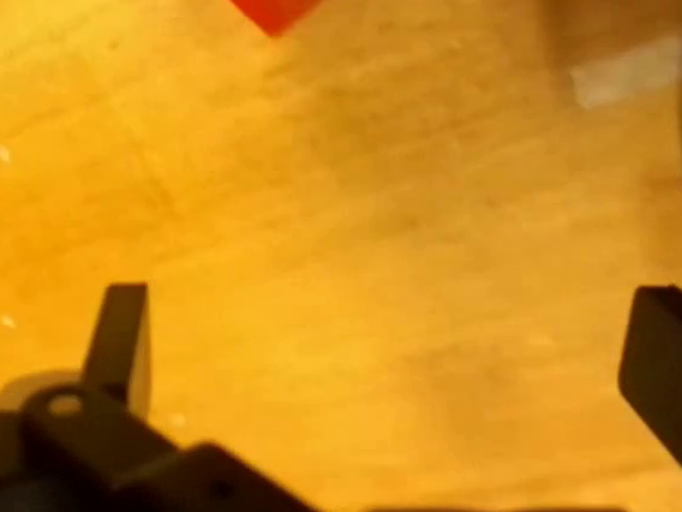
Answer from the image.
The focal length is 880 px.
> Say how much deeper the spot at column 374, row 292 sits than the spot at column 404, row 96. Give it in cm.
Looks like 4.5 cm.
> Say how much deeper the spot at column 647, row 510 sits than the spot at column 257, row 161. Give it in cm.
Looks like 9.1 cm.
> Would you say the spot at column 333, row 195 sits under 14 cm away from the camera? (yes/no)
No.
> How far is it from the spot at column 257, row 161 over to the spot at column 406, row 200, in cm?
Around 4.7 cm.
